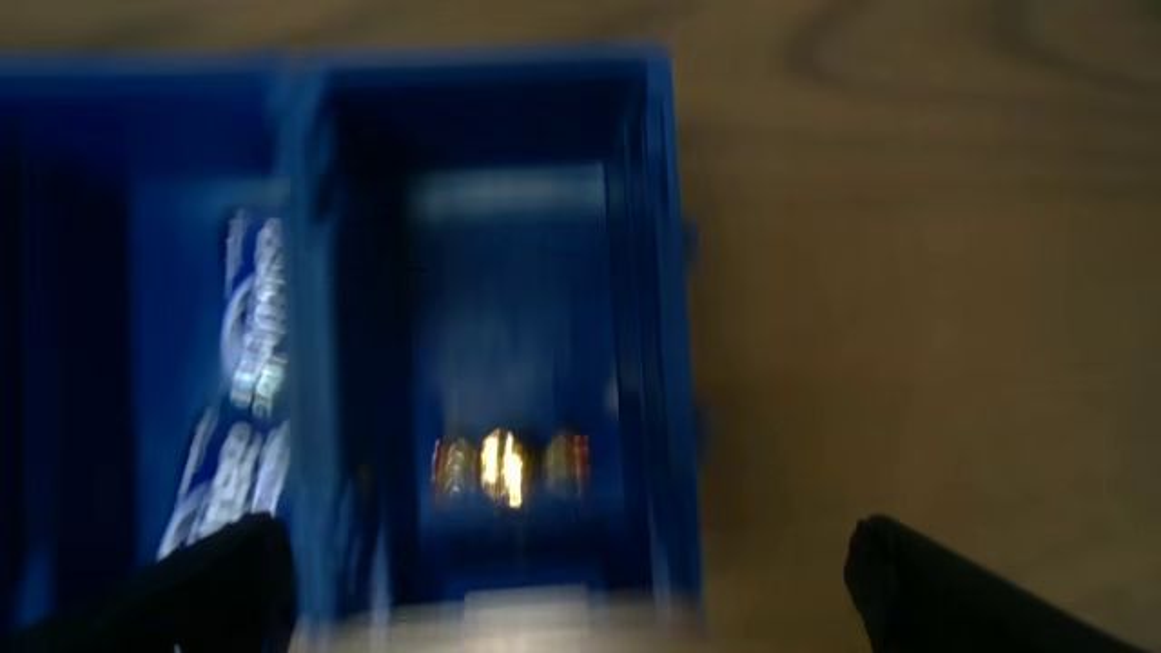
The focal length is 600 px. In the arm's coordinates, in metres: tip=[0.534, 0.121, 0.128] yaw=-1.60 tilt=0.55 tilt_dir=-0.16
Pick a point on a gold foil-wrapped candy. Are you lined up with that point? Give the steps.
Gold foil-wrapped candy: at (510, 465)
Spot straight below the gripper: (552, 427)
Error right in the picture ~ -0.015 m
Error up in the picture ~ -0.014 m
Picture right, in the arm's axes = (cos(yaw), sin(yaw)) = (cos(-1.60), sin(-1.60)) = (-0.029, -1.000)
Picture up, in the arm's axes = (-sin(yaw), cos(yaw)) = (1.000, -0.029)
Move = error right * picture right + error up * picture up = -0.015 * (-0.029, -1.000) + (-0.014) * (1.000, -0.029) = (-0.014, 0.015) m
Goal = tip + move = (0.534, 0.121) + (-0.014, 0.015) = (0.520, 0.136) m
Distance to move = sqrt((-0.014)**2 + 0.015**2) = 0.021 m
Lined up (within 0.02 m)? 0.021 >= 0.02, so no
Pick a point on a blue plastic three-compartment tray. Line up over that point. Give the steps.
Blue plastic three-compartment tray: at (663, 327)
Spot straight below the gripper: (552, 427)
Error right in the picture ~ 0.026 m
Error up in the picture ~ 0.035 m
Picture right, in the arm's axes = (cos(yaw), sin(yaw)) = (cos(-1.60), sin(-1.60)) = (-0.029, -1.000)
Picture up, in the arm's axes = (-sin(yaw), cos(yaw)) = (1.000, -0.029)
Move = error right * picture right + error up * picture up = 0.026 * (-0.029, -1.000) + 0.035 * (1.000, -0.029) = (0.034, -0.027) m
Goal = tip + move = (0.534, 0.121) + (0.034, -0.027) = (0.568, 0.094) m
Distance to move = sqrt(0.034**2 + (-0.027)**2) = 0.043 m
Lined up to begin with (within 0.02 m)? 0.043 >= 0.02, so no
